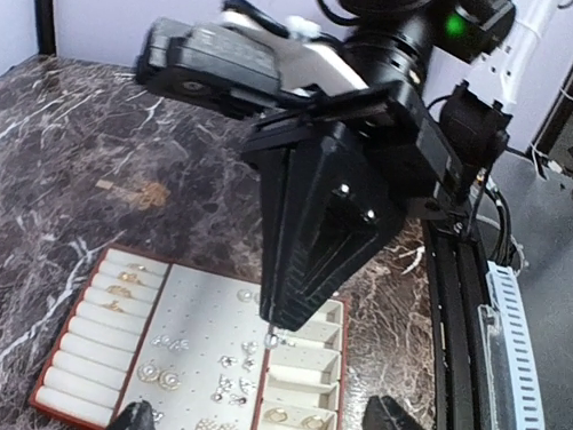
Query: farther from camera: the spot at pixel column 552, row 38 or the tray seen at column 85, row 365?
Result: When the spot at pixel column 552, row 38 and the tray seen at column 85, row 365 are compared by camera distance, the farther is the spot at pixel column 552, row 38.
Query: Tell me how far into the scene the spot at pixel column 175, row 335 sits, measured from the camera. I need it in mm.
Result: The z-distance from the camera to the spot at pixel column 175, row 335 is 269 mm.
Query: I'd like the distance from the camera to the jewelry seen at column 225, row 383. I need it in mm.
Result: Relative to the camera, the jewelry seen at column 225, row 383 sits at a depth of 250 mm.
